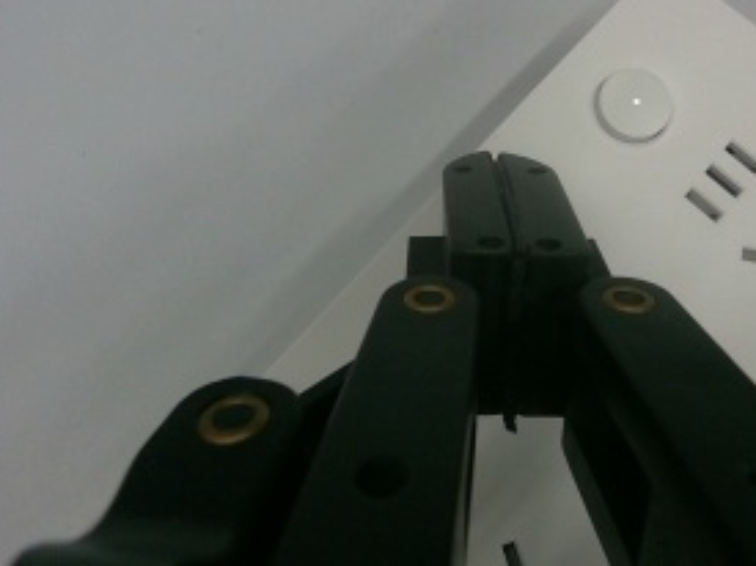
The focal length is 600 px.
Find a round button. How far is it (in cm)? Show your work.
Position in the image: (633, 100)
Edge pixels: (597, 105), (672, 105)
Size in the image = 672 − 597 = 75 px
Real size ≈ 1.5 cm
Distance = focal length × real size ÷ size in the image = 600 × 1.5 ÷ 75 = 12.0 cm
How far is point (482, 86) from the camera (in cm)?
15.2
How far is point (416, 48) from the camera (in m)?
0.154
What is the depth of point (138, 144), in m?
0.146
